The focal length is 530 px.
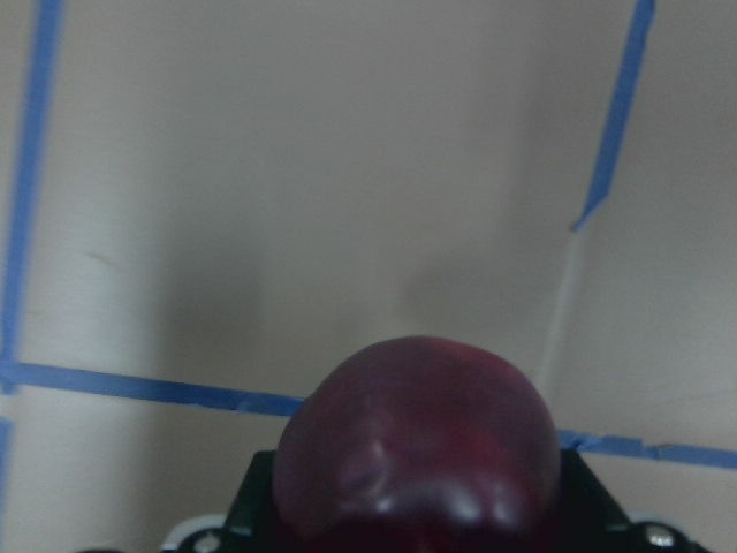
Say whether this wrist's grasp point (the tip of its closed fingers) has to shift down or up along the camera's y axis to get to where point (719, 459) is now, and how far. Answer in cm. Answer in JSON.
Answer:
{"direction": "down", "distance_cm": 3.3}

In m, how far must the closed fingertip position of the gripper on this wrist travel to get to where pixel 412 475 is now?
0.014

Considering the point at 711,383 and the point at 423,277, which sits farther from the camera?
the point at 711,383

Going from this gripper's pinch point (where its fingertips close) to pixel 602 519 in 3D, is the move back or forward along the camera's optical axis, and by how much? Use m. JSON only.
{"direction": "back", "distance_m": 0.045}

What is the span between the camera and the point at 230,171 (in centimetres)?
22.8

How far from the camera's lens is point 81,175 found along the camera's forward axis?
22.3cm

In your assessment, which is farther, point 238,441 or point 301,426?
point 238,441

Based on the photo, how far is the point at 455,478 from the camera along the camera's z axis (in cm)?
14.6

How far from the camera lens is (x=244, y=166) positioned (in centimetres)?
22.8

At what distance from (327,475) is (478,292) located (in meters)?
0.123

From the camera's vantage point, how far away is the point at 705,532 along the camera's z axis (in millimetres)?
274

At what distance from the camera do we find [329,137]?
0.230 m

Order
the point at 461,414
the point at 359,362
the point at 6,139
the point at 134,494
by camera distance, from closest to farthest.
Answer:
1. the point at 461,414
2. the point at 359,362
3. the point at 6,139
4. the point at 134,494

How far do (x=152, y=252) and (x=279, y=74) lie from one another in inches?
3.68

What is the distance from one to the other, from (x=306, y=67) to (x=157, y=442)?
17.9 cm

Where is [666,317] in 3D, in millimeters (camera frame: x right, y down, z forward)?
(141, 19, 255)

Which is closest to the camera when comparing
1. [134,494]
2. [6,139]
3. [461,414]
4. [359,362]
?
[461,414]

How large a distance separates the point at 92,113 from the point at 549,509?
0.729 ft

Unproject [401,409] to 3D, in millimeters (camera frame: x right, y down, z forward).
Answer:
(9, 38, 156)

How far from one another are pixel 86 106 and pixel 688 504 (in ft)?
1.109

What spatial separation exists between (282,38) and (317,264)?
9.6 centimetres

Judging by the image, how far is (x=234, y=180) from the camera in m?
0.229

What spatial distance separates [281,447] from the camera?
16.8 centimetres

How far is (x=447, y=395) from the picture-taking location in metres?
0.161

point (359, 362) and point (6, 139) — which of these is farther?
point (6, 139)

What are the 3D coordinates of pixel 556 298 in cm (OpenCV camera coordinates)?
(8.6, 0.9, 24.9)

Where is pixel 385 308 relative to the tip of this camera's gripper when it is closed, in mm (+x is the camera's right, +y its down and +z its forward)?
(-6, -44, 82)
